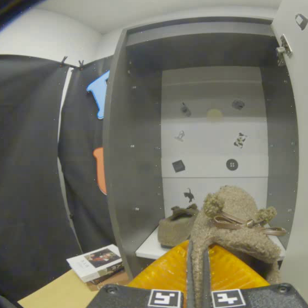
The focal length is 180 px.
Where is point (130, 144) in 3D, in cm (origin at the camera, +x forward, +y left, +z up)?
(41.1, 5.4, 2.7)

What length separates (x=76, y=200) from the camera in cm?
99.3

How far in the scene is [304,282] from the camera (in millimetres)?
112

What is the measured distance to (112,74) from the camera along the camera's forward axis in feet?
1.13

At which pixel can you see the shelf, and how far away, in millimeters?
[148,249], 364 millimeters

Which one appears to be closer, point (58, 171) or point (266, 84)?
point (266, 84)

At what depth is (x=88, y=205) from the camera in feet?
3.11

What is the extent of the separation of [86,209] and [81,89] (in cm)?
88.0

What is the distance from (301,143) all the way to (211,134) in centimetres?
32.8

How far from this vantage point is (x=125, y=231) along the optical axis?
34.4 centimetres

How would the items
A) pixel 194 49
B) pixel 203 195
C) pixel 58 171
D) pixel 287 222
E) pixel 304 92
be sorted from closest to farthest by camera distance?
pixel 304 92
pixel 287 222
pixel 194 49
pixel 203 195
pixel 58 171

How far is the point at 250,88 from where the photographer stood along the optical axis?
0.49 metres

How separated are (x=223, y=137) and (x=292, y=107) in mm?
279

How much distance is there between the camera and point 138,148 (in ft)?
1.46

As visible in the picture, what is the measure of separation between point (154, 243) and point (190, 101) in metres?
0.51

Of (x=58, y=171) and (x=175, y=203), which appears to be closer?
(x=175, y=203)

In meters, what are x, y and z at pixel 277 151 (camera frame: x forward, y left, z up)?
(0.380, -0.313, 0.016)

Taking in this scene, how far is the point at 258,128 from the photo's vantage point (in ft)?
1.58
